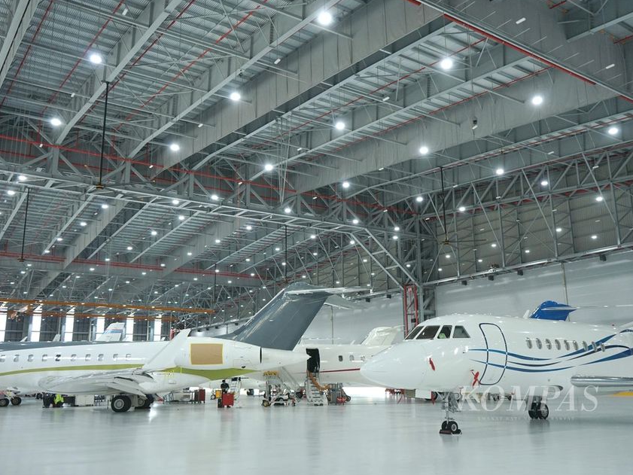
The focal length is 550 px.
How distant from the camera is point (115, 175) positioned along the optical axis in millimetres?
26593

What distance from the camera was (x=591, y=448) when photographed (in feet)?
32.6

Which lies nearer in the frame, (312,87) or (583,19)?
(583,19)

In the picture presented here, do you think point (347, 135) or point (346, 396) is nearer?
point (347, 135)

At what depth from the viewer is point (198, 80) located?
21.0m

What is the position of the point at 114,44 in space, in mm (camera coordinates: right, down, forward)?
(-6824, -6507, 18830)

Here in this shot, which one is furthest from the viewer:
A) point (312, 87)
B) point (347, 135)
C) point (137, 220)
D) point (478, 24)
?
point (137, 220)

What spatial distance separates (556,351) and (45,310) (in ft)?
190

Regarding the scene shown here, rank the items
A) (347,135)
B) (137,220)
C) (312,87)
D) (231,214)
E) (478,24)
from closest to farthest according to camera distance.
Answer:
(478,24) < (312,87) < (347,135) < (231,214) < (137,220)

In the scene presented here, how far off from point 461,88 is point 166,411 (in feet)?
59.7

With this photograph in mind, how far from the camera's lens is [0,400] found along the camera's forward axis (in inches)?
1287

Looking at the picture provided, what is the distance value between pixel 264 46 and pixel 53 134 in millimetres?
12830

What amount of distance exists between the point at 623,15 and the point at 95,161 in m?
22.9

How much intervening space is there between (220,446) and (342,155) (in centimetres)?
1951

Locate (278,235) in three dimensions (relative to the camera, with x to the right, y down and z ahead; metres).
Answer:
(-2.95, -0.18, 42.86)

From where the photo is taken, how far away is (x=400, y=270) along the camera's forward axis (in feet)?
132

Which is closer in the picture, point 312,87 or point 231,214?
point 312,87

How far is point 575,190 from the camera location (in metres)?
30.7

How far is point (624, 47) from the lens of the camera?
19.1 metres

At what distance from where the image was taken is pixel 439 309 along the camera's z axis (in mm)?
37973

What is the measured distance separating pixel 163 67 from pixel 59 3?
429 cm

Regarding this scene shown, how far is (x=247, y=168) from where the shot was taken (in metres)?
30.2

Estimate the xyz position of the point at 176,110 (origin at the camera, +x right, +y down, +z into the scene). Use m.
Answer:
(-5.57, -5.07, 22.18)
